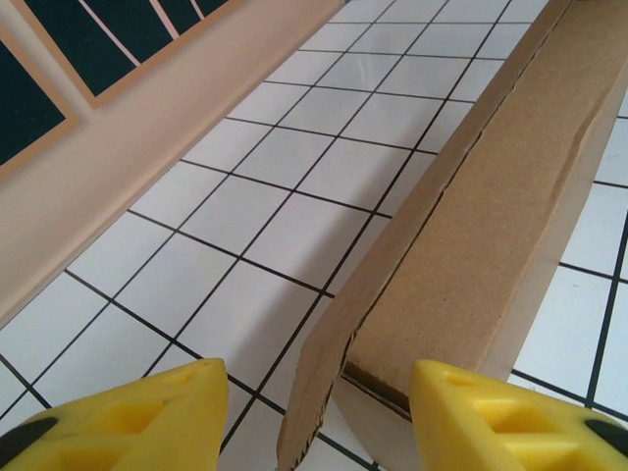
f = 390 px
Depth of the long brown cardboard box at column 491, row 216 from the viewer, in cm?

14.8 centimeters

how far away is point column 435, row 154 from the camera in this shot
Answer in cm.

41.6 centimeters

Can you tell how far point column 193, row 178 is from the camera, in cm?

50.0 centimeters

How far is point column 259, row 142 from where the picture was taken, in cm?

51.4 centimeters

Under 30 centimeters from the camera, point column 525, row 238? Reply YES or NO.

YES

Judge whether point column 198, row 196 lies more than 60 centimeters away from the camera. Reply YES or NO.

NO

